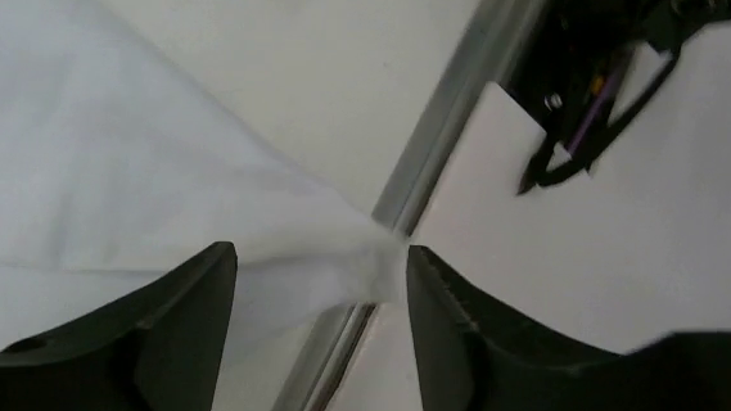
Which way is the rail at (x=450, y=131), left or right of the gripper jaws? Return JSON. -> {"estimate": "right"}
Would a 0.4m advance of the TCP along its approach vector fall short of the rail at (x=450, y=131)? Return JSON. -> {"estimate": false}
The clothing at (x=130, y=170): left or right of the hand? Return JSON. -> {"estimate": "left"}
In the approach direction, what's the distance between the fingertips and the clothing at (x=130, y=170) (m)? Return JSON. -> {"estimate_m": 0.094}
